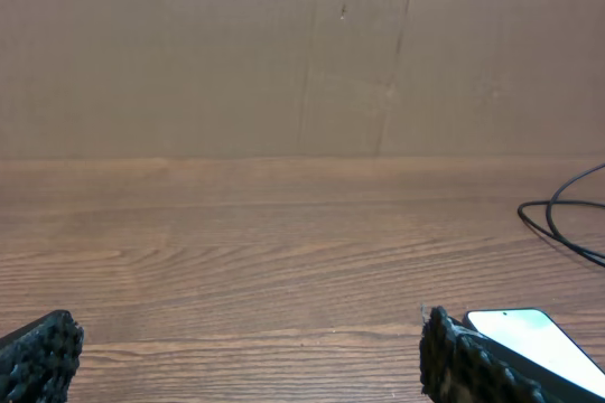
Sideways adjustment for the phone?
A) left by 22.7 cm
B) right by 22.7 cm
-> B
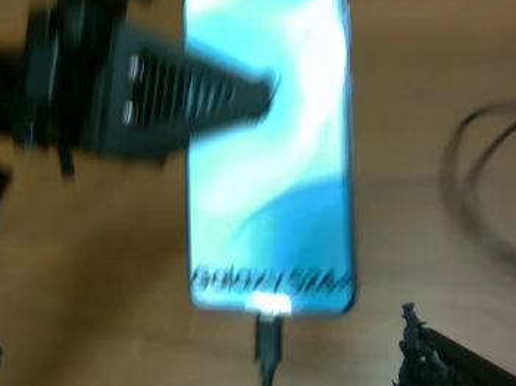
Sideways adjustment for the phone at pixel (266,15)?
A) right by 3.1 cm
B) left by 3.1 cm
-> A
